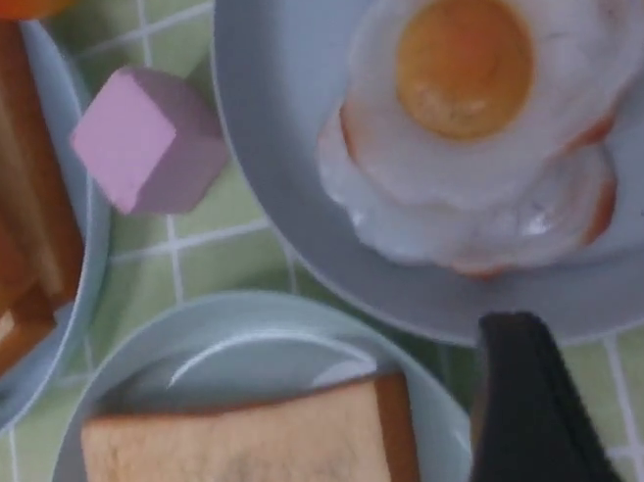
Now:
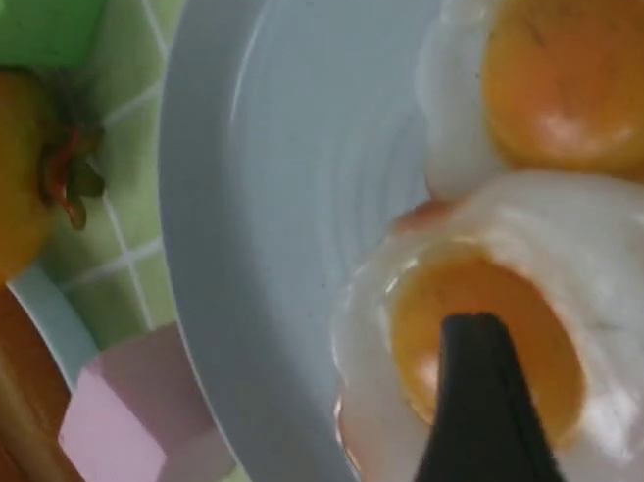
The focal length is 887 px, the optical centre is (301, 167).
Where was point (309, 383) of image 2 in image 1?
[297, 121]
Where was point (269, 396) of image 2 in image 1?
[263, 125]
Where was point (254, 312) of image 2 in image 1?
[264, 62]
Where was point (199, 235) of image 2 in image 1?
out of view
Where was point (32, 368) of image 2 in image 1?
[28, 117]
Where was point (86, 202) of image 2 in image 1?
out of view
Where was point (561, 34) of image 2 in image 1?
out of view
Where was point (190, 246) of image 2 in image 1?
out of view
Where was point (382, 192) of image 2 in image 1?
out of view
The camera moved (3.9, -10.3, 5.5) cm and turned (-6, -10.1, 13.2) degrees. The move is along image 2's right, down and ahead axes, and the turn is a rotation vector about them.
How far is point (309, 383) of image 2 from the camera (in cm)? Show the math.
In image 1: (297, 121)
Lens distortion: small
Corrected for the turn = (297, 121) rotated by (6, 10.1, -13.2) degrees = (433, 10)
Disparity in y = 10 - 383 = -373 px
Pixels from centre = 10 - 167 = -157 px
Depth = (focal length * move down - pixels from centre * move ahead) / disparity = (887 * (-10.3) - (-157) * 5.5) / (-373) = (-9136.1 - (-863.5)) / (-373) = -8272.6 / (-373) = 22.2 cm
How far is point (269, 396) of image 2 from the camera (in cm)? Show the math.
In image 1: (263, 125)
Lens distortion: small
Corrected for the turn = (263, 125) rotated by (6, 10.1, -13.2) degrees = (400, 23)
Disparity in y = 23 - 396 = -373 px
Pixels from centre = 23 - 167 = -144 px
Depth = (focal length * move down - pixels from centre * move ahead) / disparity = (887 * (-10.3) - (-144) * 5.5) / (-373) = (-9136.1 - (-792)) / (-373) = -8344.1 / (-373) = 22.4 cm
